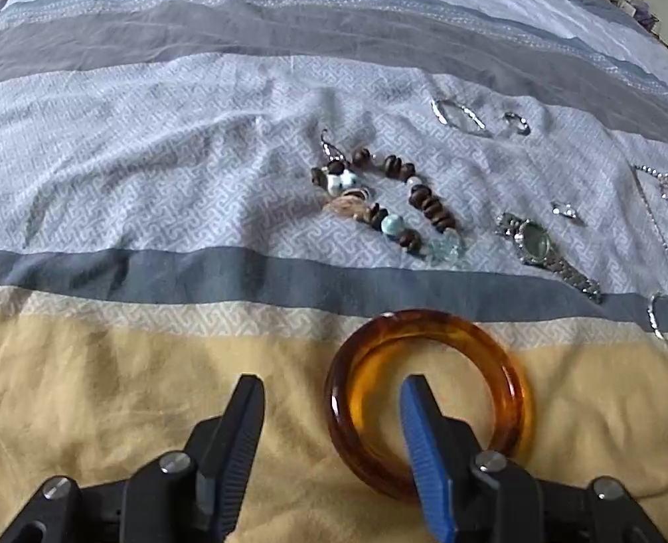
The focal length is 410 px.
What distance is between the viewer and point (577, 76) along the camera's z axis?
0.349 metres

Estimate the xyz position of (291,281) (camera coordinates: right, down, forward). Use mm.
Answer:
(-17, 4, 165)

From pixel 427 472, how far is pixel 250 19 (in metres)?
0.372

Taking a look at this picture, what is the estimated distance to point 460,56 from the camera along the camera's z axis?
0.307m

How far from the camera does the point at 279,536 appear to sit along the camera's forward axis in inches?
4.34

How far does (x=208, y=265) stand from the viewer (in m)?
0.164

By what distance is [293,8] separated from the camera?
34.0 centimetres

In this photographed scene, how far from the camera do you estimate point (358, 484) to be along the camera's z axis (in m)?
0.125

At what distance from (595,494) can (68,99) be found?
1.105 ft

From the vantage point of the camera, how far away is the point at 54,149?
0.641ft

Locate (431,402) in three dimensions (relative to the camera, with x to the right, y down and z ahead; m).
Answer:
(0.025, 0.034, 0.100)

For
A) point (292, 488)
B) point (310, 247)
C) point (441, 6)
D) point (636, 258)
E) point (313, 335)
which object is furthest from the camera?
point (441, 6)

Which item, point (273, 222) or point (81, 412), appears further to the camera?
point (273, 222)

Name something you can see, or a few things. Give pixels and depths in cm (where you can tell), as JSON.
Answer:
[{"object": "beaded bracelet", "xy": [392, 202]}, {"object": "small ring", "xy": [566, 211]}, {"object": "bed", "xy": [74, 202], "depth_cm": 17.5}, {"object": "wristwatch", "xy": [544, 249], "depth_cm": 19.3}, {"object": "amber bangle", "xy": [507, 393]}]

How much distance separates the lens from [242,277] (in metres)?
0.163

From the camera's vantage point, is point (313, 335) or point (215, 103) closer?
point (313, 335)

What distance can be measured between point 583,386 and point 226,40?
1.106ft
